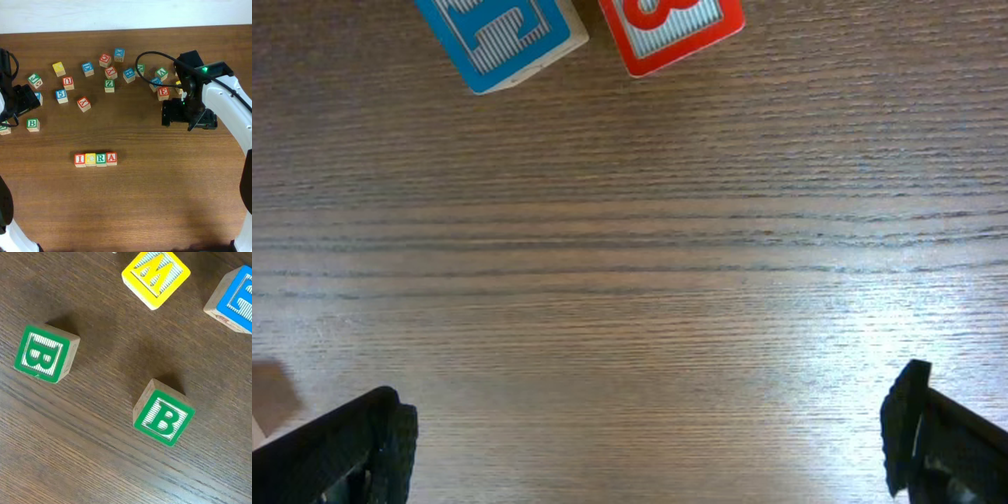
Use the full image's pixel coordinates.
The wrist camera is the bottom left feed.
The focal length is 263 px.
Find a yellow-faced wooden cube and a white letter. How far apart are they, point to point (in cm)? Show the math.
Yellow-faced wooden cube: at (155, 273), depth ~ 15.3 cm
White letter: at (245, 299), depth ~ 15.2 cm
Offset in the image plane ~ 5.4 cm
Depth offset = 15.3 - 15.2 = 0.1 cm
Straight-line distance = sqrt(offset in the image plane**2 + depth offset**2) = sqrt(5.4**2 + 0.1**2) = 5.4 cm
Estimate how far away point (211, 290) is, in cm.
18.3
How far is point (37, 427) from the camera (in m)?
0.205
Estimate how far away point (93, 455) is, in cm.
20.7
